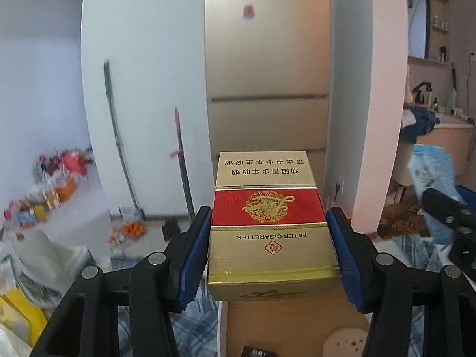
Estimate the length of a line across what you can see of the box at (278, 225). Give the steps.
True size ≈ 5.5 cm
Opposite edges: (211, 226), (327, 225)
Apparent size = √((327 − 211)² + (226 − 225)²) = 116 px
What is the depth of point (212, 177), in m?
1.61
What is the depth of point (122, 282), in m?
0.07
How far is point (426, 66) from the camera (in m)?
1.56
